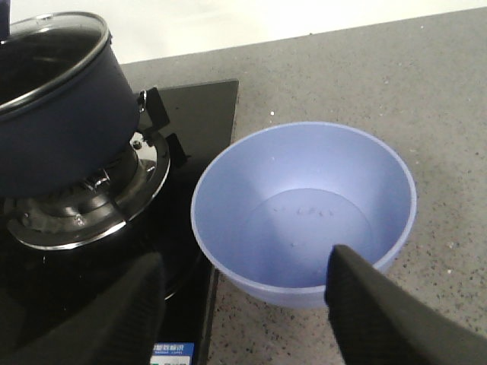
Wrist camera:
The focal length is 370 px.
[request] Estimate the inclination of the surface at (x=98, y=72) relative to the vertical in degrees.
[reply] 4
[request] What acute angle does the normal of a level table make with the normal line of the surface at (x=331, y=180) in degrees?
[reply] 64
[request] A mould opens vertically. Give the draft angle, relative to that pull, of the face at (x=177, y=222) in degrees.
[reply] 90
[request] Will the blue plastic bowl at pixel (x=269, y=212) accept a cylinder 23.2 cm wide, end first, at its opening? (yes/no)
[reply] no
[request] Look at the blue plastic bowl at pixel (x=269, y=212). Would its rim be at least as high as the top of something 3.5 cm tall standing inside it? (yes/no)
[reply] yes
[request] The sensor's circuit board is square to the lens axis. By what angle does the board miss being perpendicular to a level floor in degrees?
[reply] 45
